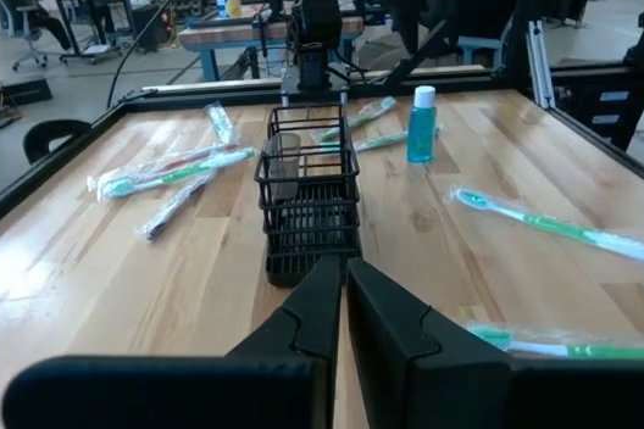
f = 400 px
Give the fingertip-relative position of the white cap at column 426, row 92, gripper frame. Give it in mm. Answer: 126 mm right, 32 mm up, 371 mm forward.
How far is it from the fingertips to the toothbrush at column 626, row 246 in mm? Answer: Approximately 335 mm.
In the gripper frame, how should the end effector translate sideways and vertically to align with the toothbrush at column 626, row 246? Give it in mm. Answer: 256 mm right, 82 mm down.
